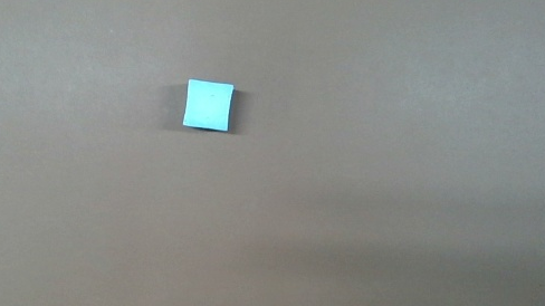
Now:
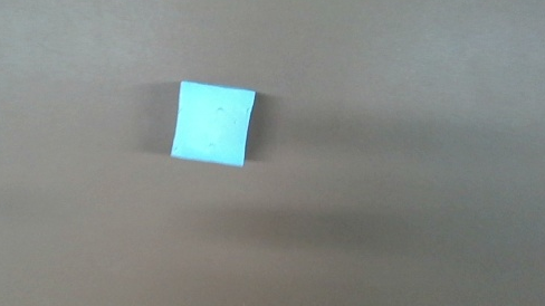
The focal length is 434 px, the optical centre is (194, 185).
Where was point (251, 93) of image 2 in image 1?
[232, 86]
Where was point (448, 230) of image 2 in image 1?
[366, 180]
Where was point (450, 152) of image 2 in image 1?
[363, 127]
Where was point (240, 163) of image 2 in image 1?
[226, 129]
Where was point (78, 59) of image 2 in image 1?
[123, 70]
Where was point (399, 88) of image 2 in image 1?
[327, 86]
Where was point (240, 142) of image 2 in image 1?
[225, 116]
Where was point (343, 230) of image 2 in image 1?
[296, 181]
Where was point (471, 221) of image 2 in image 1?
[381, 174]
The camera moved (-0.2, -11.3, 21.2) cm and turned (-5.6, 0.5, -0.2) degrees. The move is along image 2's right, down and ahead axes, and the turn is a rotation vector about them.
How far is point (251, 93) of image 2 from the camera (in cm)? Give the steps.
Match in image 1: (232, 86)
Lens distortion: small
Without the rotation = (232, 86) rotated by (5.6, -0.5, 0.2) degrees = (230, 40)
Shift in y = 40 - 93 = -53 px
Pixels from centre = 40 - 185 = -145 px
Depth = (focal length * move down - pixels from centre * move ahead) / shift = (434 * (-11.3) - (-145) * 21.2) / (-53) = (-4904.2 - (-3074)) / (-53) = -1830.2 / (-53) = 34.5 cm
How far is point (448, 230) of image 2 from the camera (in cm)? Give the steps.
Match in image 1: (366, 180)
Lens distortion: small
Without the rotation = (366, 180) rotated by (5.6, -0.5, 0.2) degrees = (363, 138)
Shift in y = 138 - 230 = -92 px
Pixels from centre = 138 - 185 = -47 px
Depth = (focal length * move down - pixels from centre * move ahead) / shift = (434 * (-11.3) - (-47) * 21.2) / (-92) = (-4904.2 - (-996.4)) / (-92) = -3907.8 / (-92) = 42.5 cm
